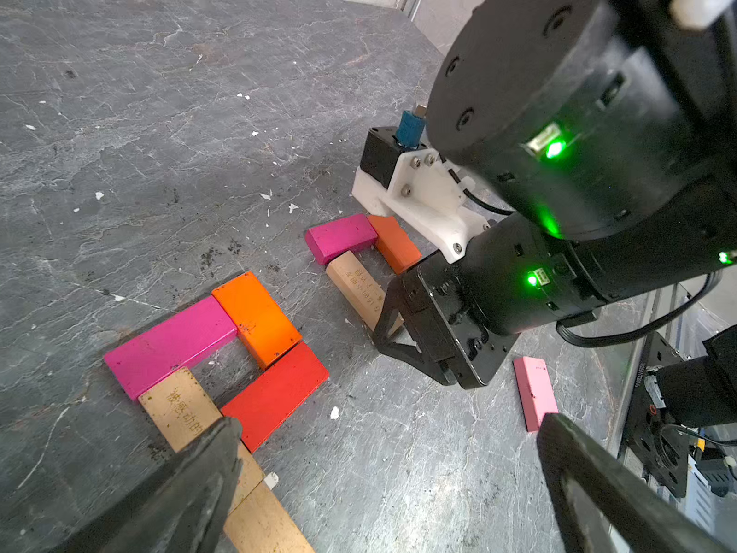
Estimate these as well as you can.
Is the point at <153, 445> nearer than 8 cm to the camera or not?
No
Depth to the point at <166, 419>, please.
Roughly 17.0 cm
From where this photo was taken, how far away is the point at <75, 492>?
Roughly 15.8 cm
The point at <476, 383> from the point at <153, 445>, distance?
Roughly 17.1 cm
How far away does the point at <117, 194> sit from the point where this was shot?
Roughly 22.9 cm
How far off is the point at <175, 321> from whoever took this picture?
Roughly 19.2 cm
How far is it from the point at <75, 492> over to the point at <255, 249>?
Roughly 15.3 cm
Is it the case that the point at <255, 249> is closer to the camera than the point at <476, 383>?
No
